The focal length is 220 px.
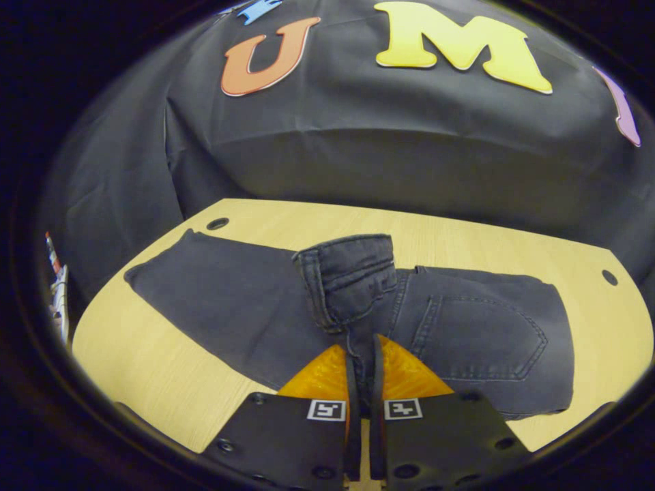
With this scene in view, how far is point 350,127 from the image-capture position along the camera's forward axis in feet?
1.241

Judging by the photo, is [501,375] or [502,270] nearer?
[501,375]

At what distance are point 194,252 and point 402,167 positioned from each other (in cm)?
42.6

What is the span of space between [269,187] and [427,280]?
18.62 inches

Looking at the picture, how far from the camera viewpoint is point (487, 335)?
5.58 inches

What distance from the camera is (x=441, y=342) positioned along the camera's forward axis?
15.0 centimetres

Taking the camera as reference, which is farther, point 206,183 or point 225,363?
point 206,183

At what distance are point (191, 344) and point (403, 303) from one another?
24.1 cm

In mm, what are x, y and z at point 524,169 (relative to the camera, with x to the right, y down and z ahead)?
(384, -183, 278)

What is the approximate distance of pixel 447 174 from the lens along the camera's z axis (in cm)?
36.5

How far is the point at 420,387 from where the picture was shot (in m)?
0.075

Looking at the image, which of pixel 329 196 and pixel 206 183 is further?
pixel 206 183

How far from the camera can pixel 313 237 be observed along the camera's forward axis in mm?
352

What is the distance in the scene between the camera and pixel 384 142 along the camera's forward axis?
370 millimetres

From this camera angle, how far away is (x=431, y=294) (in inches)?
7.84

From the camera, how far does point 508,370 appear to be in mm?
105

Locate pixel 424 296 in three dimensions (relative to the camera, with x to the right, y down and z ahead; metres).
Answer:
(0.097, 0.058, 0.198)

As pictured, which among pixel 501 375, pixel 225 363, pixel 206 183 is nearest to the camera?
pixel 501 375

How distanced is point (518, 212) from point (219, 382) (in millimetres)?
601

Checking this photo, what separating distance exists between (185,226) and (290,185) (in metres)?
0.300

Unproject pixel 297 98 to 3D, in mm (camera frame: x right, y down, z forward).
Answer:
(-86, -376, 388)

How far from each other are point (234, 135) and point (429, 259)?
598 millimetres

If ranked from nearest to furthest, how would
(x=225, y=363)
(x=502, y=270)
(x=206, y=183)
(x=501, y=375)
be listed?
1. (x=501, y=375)
2. (x=225, y=363)
3. (x=502, y=270)
4. (x=206, y=183)
